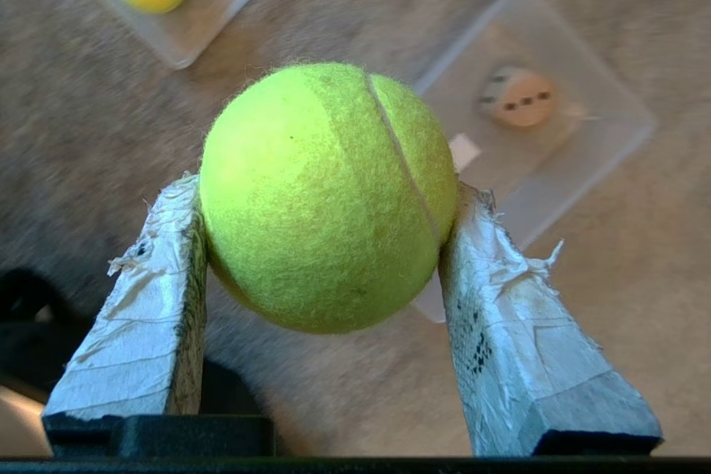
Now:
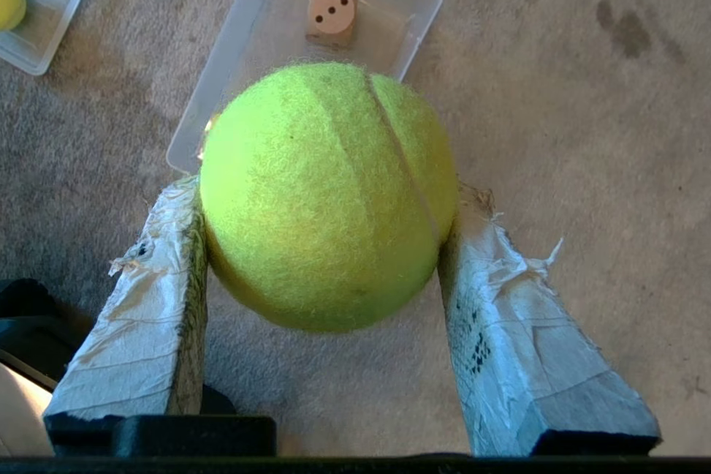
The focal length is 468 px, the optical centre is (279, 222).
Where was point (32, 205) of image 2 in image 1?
[135, 199]
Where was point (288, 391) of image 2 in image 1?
[340, 429]
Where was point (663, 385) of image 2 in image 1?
out of view
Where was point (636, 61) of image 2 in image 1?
out of view
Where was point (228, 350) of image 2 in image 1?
[296, 382]
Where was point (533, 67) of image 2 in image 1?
[685, 198]
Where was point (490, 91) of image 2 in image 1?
[634, 210]
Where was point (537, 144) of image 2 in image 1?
[656, 270]
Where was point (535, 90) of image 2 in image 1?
[677, 220]
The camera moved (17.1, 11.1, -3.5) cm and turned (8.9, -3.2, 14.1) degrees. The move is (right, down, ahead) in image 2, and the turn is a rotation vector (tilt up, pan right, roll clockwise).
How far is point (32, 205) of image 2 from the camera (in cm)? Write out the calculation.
Same point in image 1: (135, 199)
Lens distortion: small
Corrected for the turn = (135, 199) rotated by (-8.9, 3.2, -14.1) degrees = (169, 304)
Disparity in x = 169 − 32 = 137 px
Pixels from centre = 169 − 279 = -110 px
Depth = (focal length × move right − pixels from centre × move ahead) / disparity = (468 × 17.1 − (-110) × (-3.5)) / 137 = (8002.8 − 385) / 137 = 7617.8 / 137 = 55.6 cm
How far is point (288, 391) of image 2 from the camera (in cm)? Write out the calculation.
Same point in image 1: (340, 429)
Lens distortion: small
Corrected for the turn = (340, 429) rotated by (-8.9, 3.2, -14.1) degrees = (436, 498)
Disparity in x = 436 − 288 = 148 px
Pixels from centre = 436 − 279 = 157 px
Depth = (focal length × move right − pixels from centre × move ahead) / disparity = (468 × 17.1 − 157 × (-3.5)) / 148 = (8002.8 − (-549.5)) / 148 = 8552.3 / 148 = 57.8 cm
